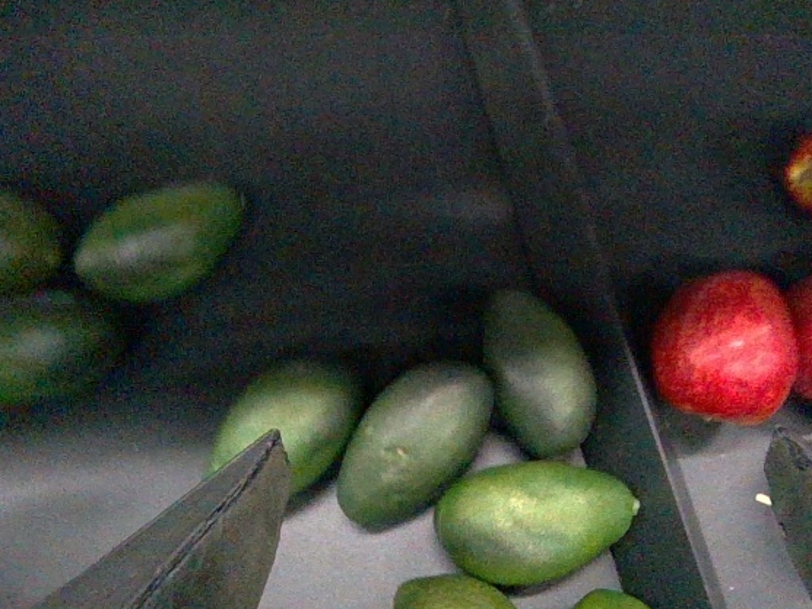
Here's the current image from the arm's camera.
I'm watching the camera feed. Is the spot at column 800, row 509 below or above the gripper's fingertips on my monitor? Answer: Below
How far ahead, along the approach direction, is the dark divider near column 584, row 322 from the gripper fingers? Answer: Roughly 0.207 m
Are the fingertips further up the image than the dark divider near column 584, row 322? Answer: No
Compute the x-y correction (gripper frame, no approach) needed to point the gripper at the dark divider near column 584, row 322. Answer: 0.057 m to the right and 0.098 m down
